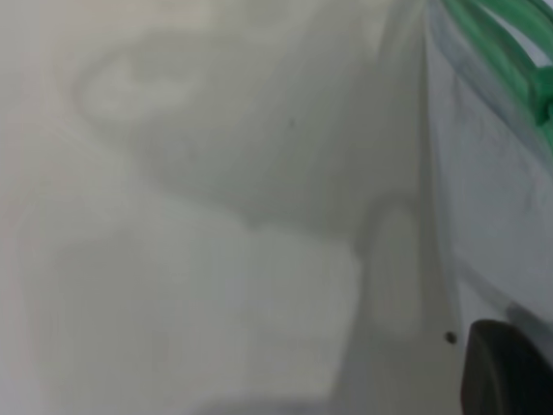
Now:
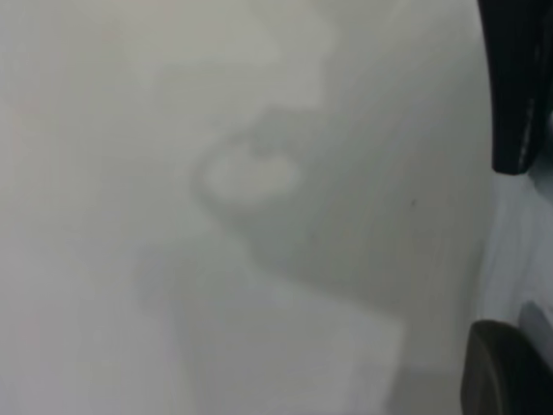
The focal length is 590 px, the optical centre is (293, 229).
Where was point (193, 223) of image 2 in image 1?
[63, 148]
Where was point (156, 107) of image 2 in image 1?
[23, 28]
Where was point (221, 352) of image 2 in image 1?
[93, 277]
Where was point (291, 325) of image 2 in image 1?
[167, 249]
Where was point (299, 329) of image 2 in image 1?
[175, 253]
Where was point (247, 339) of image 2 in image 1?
[121, 263]
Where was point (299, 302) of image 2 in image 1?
[175, 226]
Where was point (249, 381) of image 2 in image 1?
[122, 305]
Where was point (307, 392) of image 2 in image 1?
[182, 313]
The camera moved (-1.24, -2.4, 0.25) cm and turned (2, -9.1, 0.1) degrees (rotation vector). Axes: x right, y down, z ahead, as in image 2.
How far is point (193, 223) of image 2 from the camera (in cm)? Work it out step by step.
Match in image 1: (63, 148)
Lens distortion: small
With the camera's turn undone = (63, 148) rotated by (-2, 9.1, -0.1) degrees = (166, 173)
Disparity in y = 173 - 223 = -50 px
Pixels from centre = 173 - 229 = -56 px
Depth = (focal length * move down - pixels from centre * move ahead) / disparity = (590 * (-2.4) - (-56) * 0.25) / (-50) = (-1416 - (-14)) / (-50) = -1402 / (-50) = 28.0 cm
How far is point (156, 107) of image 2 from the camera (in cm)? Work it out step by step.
Match in image 1: (23, 28)
Lens distortion: small
With the camera's turn undone = (23, 28) rotated by (-2, 9.1, -0.1) degrees = (131, 62)
Disparity in y = 62 - 107 = -45 px
Pixels from centre = 62 - 229 = -167 px
Depth = (focal length * move down - pixels from centre * move ahead) / disparity = (590 * (-2.4) - (-167) * 0.25) / (-45) = (-1416 - (-41.75)) / (-45) = -1374.25 / (-45) = 30.5 cm
